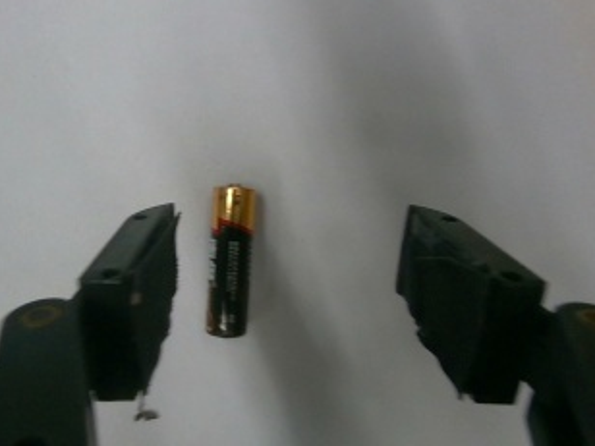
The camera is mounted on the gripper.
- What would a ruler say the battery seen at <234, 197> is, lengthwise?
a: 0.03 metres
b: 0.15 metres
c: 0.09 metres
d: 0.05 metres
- d
